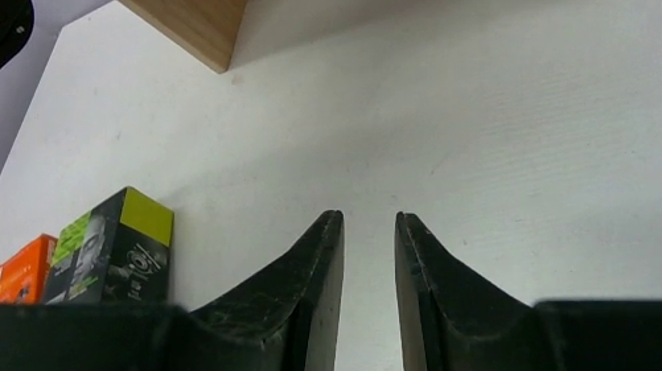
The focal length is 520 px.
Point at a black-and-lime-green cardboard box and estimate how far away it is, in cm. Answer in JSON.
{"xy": [112, 252], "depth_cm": 41.9}
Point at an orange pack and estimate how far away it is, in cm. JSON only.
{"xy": [16, 281], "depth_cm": 50.9}
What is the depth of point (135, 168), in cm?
57.7
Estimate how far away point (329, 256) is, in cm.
10.8
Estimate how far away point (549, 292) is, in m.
0.29
